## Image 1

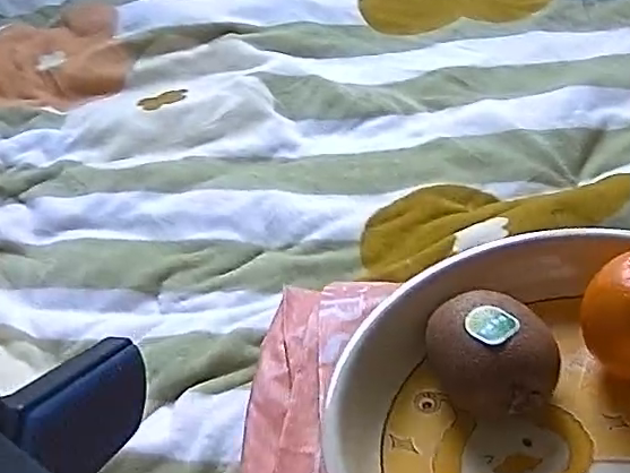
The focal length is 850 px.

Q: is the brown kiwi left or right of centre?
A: Right.
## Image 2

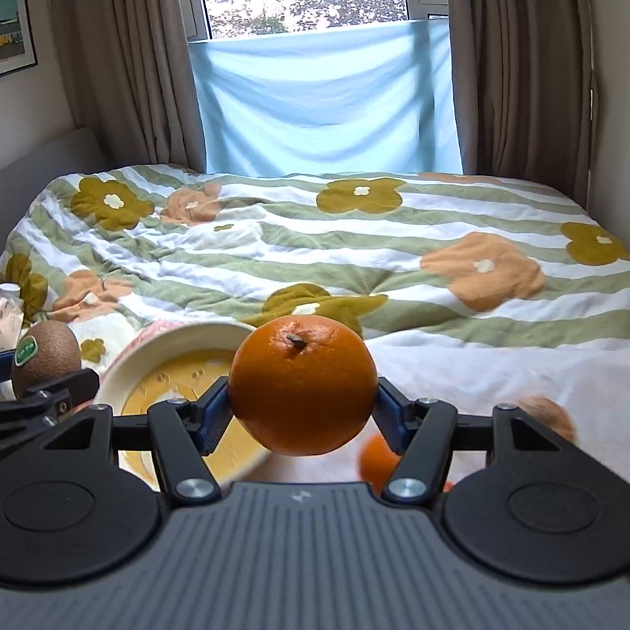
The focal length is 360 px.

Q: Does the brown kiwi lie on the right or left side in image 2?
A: Left.
